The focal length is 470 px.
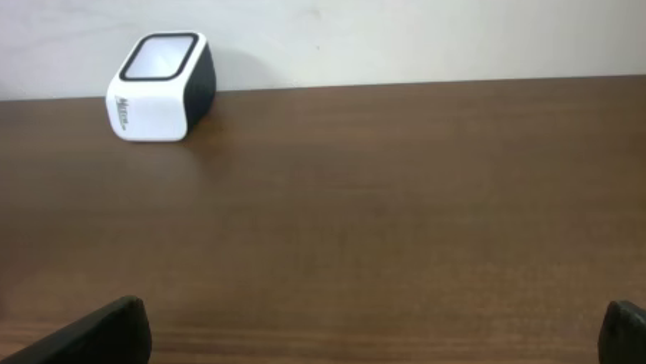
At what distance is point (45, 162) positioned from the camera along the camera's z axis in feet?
1.730

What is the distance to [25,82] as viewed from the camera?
0.679 m

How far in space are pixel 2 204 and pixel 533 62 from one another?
0.603m

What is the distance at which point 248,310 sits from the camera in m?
0.320

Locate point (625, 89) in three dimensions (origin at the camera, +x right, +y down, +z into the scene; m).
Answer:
(0.372, -0.113, 0.527)

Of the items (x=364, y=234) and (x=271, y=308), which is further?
(x=364, y=234)

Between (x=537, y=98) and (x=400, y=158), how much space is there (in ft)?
0.704

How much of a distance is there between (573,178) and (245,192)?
11.66 inches

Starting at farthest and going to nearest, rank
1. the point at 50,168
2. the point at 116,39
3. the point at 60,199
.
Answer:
the point at 116,39 > the point at 50,168 > the point at 60,199

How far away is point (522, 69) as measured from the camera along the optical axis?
57.4cm

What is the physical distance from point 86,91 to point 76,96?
0.020 meters

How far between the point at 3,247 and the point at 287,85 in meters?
0.356

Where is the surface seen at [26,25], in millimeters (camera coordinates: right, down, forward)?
(-380, -204, 627)

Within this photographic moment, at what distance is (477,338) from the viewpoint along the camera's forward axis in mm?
276

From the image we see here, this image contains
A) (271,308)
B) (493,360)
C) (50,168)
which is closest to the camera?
(493,360)

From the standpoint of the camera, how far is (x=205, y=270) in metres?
0.357

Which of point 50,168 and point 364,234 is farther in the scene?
point 50,168

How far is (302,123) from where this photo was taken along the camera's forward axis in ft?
1.767

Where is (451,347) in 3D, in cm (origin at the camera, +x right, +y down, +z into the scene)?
(7.7, 9.8, 27.4)

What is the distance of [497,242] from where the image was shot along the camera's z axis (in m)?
0.341

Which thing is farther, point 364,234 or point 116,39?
point 116,39

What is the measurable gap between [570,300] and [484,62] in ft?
1.219

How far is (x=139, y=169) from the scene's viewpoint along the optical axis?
49.0 cm
